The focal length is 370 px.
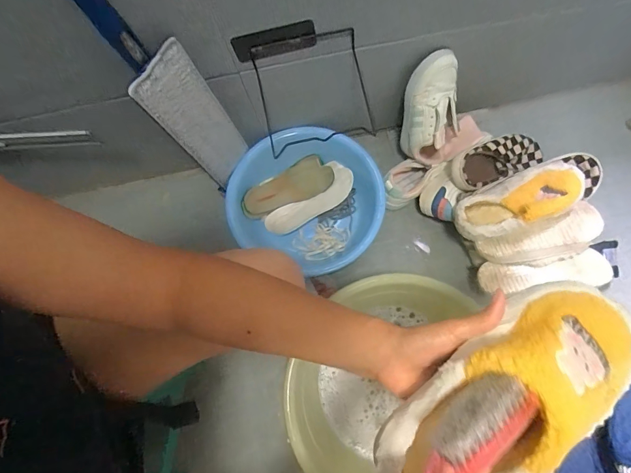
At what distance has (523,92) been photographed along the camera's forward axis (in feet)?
2.74

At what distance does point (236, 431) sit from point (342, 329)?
0.55 metres

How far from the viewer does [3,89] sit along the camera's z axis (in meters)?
0.64

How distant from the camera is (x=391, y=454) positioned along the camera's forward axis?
0.28 meters

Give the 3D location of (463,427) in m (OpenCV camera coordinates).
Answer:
(0.096, 0.124, 0.233)

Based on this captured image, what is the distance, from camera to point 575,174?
26.30 inches

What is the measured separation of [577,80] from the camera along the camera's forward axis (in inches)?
31.88

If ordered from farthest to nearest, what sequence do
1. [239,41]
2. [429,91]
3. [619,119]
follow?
[619,119] → [429,91] → [239,41]

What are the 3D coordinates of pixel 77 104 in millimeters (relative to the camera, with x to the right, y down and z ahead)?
(-399, -223, 660)

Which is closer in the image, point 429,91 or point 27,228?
point 27,228

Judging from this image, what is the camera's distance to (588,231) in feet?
2.22

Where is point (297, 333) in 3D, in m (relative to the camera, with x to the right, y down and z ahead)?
(-0.016, 0.088, 0.342)

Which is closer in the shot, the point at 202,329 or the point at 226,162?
the point at 202,329

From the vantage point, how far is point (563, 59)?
76.7cm

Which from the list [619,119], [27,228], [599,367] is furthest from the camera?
[619,119]

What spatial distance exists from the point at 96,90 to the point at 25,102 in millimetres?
132

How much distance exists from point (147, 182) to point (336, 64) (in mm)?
519

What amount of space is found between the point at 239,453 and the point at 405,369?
0.57 meters

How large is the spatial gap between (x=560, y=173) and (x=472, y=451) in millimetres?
636

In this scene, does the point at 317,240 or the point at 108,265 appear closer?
the point at 108,265

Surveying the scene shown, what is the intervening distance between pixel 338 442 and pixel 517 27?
883 millimetres

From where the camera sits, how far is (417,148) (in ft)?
2.55

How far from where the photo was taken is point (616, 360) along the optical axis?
0.28 m
